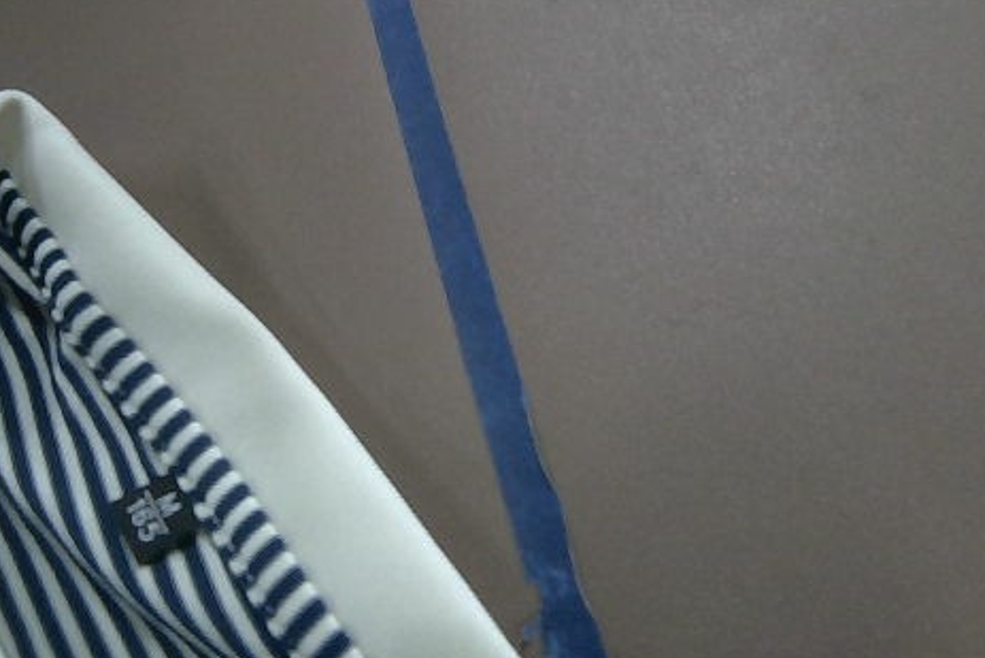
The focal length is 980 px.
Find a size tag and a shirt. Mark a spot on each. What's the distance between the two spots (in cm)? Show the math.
Size tag: pixel (158, 520), depth ~ 18.4 cm
Shirt: pixel (35, 503), depth ~ 19.2 cm
Gap across the image ~ 2.6 cm
Depth gap = 19.2 - 18.4 = 0.8 cm
Distance = sqrt(gap across the image**2 + depth gap**2) = sqrt(2.6**2 + 0.8**2) = 2.7 cm
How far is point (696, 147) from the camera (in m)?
0.208
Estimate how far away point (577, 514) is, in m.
0.184
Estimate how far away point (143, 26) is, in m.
0.245
